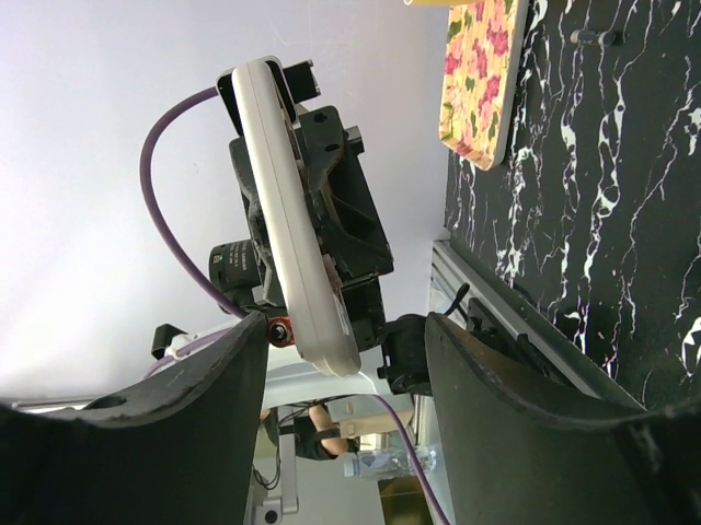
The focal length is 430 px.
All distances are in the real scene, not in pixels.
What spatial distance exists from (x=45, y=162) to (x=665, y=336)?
0.82 metres

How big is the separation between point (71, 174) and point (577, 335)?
0.74 m

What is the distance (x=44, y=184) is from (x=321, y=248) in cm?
71.7

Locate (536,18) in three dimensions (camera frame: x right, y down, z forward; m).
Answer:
(0.177, -0.244, 0.414)

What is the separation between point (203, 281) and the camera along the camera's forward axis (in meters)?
0.29

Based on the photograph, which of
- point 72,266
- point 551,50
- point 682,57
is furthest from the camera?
point 72,266

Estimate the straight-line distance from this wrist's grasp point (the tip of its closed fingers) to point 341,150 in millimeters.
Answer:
103

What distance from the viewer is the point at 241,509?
0.356ft

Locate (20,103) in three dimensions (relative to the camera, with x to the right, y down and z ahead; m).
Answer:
(-0.492, -0.241, 0.624)

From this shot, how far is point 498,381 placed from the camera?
8.5 centimetres

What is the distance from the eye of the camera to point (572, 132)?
1.208 feet

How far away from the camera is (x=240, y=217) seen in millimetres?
735

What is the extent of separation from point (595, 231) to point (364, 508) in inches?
101.61

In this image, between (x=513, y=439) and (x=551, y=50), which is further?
(x=551, y=50)

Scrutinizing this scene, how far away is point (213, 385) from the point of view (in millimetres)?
86

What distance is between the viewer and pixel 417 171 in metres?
0.73

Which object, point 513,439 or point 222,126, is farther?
point 222,126

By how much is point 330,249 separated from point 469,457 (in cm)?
9.9

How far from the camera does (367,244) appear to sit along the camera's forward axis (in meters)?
0.20

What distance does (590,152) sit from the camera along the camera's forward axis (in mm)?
346

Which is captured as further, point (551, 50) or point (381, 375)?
point (381, 375)

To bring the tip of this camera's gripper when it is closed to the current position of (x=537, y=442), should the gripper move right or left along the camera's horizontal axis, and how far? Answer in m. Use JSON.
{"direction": "right", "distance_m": 0.027}

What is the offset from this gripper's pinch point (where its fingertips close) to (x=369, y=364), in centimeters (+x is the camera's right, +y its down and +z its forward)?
(1.8, 8.8, 32.3)

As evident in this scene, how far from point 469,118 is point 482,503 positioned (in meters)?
0.57

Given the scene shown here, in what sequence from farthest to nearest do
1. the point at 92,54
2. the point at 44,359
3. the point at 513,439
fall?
the point at 44,359 → the point at 92,54 → the point at 513,439

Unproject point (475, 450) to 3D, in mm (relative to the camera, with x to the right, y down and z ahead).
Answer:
(25, 38, 89)

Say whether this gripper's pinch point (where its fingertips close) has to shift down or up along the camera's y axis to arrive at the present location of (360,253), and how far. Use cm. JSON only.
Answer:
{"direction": "up", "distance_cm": 2.6}
